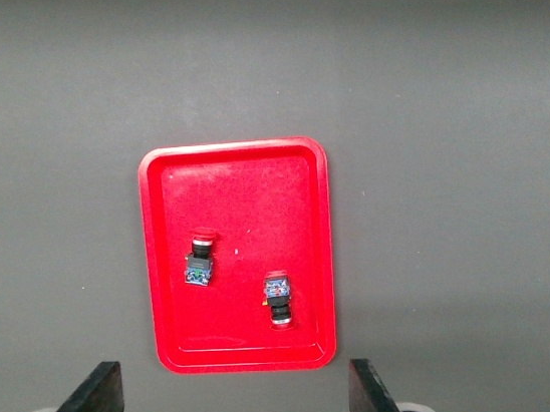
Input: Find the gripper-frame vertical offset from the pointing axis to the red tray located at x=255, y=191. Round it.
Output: Move the gripper 0.09 meters up.
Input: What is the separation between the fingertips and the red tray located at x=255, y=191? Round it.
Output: Close to 0.42 meters.
